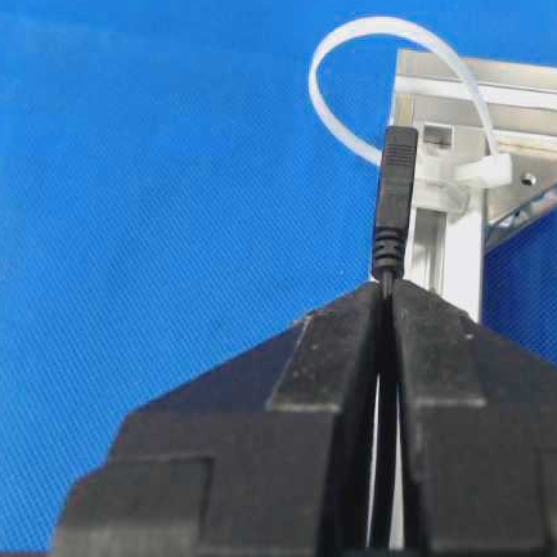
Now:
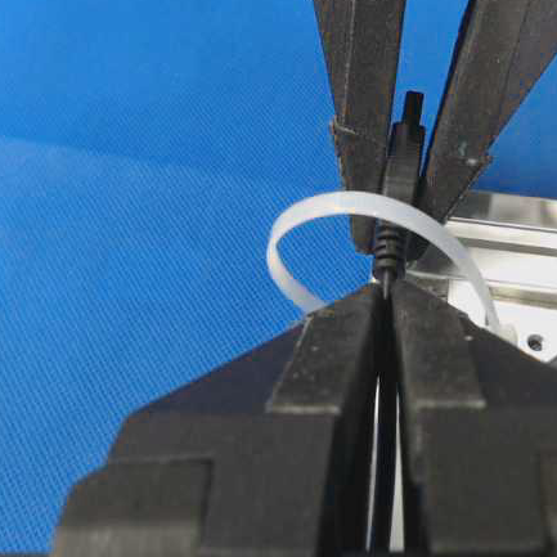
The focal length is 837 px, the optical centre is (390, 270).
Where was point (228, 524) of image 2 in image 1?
on the gripper
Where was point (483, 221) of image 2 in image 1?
[480, 82]
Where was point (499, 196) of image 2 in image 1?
[495, 62]
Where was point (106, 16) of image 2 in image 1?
out of view
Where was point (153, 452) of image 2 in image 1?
on the gripper
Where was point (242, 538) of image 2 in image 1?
on the gripper
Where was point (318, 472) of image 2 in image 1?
on the gripper
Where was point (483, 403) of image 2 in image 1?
on the gripper
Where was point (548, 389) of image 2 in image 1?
on the gripper
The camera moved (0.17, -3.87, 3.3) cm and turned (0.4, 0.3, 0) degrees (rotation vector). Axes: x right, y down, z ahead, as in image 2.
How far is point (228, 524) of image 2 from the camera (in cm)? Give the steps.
In image 1: it moves with the camera, so can't triangulate
Estimated depth: about 7.7 cm
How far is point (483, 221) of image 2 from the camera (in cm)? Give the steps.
In image 1: (480, 82)
Lens distortion: small
With the camera's turn undone = (480, 82) rotated by (-0.4, -0.3, 0) degrees = (475, 88)
Shift in y = 88 - 221 = -133 px
Pixels from centre = 88 - 270 = -182 px
Depth = (focal length * move down - pixels from centre * move ahead) / shift = (837 * (-3.87) - (-182) * 3.3) / (-133) = (-3239.19 - (-600.6)) / (-133) = -2638.59 / (-133) = 19.8 cm
